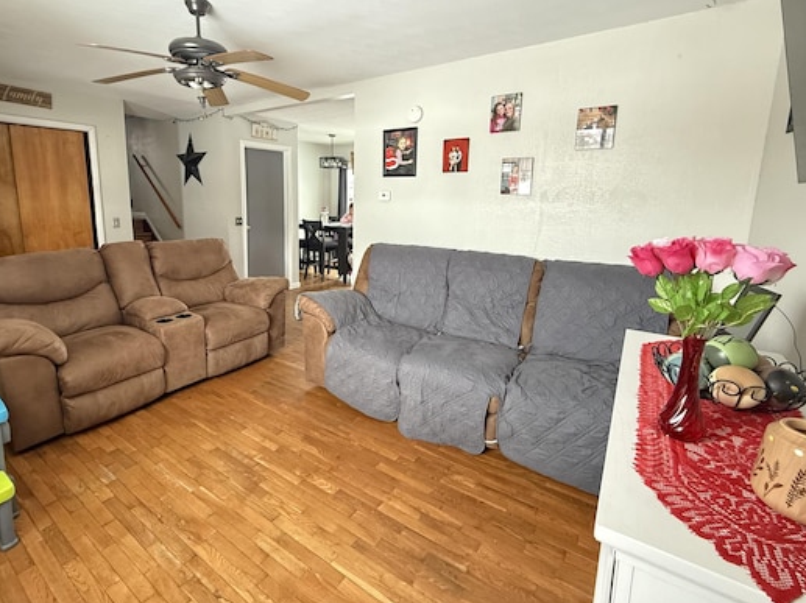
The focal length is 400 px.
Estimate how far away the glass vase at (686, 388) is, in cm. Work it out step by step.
Endpoints: (685, 336), (684, 442)
Actual size ≈ 23.2 cm
Size in the image = √((685 - 684)² + (442 - 336)²) = 106 px
Distance from the camera = focal length · actual size / size in the image = 400 · 23.2 / 106 = 87.5 cm
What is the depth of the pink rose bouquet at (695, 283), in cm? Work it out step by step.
Endpoints: (628, 258), (795, 264)
Actual size ≈ 36.3 cm
Size in the image = √((795 - 628)² + (264 - 258)²) = 167 px
Distance from the camera = focal length · actual size / size in the image = 400 · 36.3 / 167 = 86.9 cm
